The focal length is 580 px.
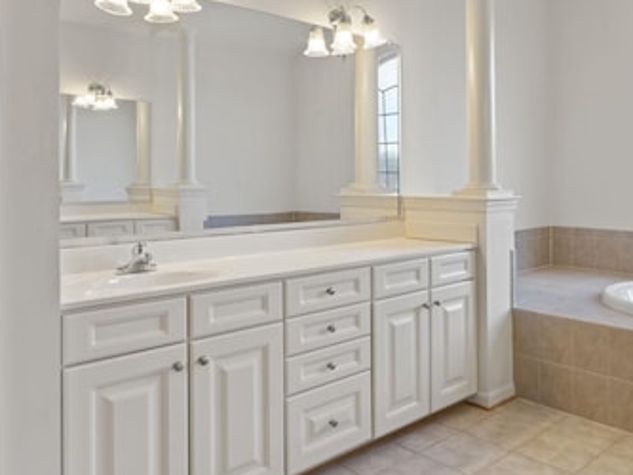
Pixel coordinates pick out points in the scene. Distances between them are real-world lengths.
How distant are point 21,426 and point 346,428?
1166 millimetres

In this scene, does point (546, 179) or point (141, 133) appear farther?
point (546, 179)

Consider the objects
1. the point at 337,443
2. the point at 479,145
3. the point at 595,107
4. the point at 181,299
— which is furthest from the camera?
the point at 595,107

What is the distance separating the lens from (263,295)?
214 cm

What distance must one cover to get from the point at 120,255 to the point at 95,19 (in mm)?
932

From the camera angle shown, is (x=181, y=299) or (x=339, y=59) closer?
(x=181, y=299)

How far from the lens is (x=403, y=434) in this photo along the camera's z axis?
8.89 ft

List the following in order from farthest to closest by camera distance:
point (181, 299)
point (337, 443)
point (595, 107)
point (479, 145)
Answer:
1. point (595, 107)
2. point (479, 145)
3. point (337, 443)
4. point (181, 299)

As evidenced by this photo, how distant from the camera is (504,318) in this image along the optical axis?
2987 millimetres

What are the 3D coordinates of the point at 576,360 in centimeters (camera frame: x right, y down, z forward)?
(128, 61, 274)

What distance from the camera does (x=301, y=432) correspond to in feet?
7.47

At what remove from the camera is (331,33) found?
3008mm

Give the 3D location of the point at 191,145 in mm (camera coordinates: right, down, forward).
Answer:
(-530, -410, 2612)

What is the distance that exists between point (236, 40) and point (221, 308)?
1318 millimetres

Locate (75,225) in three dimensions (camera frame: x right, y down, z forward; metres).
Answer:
(-0.89, -0.06, 2.39)

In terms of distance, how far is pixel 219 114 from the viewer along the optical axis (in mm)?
2671

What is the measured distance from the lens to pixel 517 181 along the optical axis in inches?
154

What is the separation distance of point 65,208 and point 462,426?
1.95m

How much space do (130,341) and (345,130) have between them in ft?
5.41

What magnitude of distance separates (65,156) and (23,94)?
2.38ft

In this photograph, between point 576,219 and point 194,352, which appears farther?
point 576,219

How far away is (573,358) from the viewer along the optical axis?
9.06ft

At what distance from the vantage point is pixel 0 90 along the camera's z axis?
160 cm
